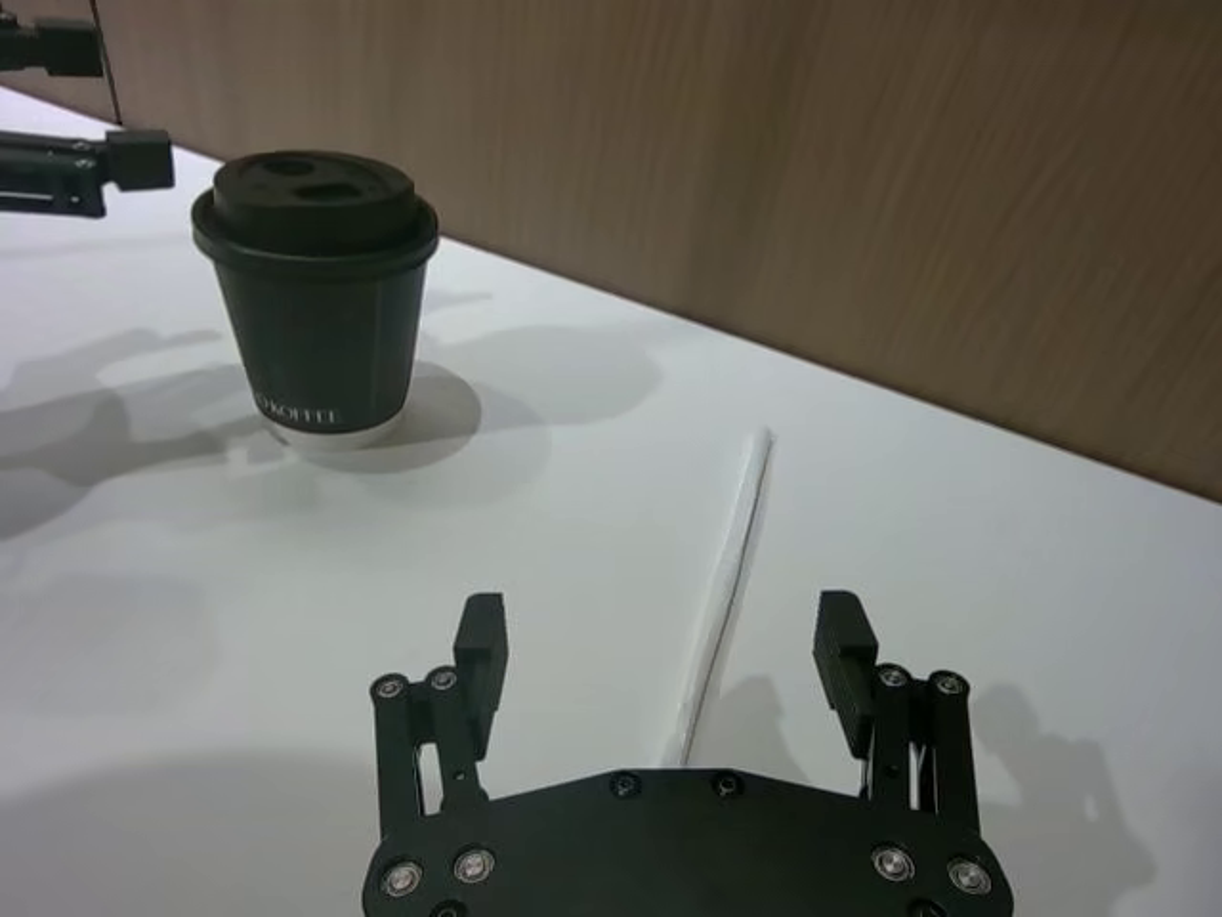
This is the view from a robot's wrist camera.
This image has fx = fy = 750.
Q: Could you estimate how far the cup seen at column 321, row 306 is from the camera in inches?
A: 10.6 inches
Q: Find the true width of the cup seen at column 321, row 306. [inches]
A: 2.8 inches
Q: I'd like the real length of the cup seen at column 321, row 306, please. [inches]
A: 4.5 inches
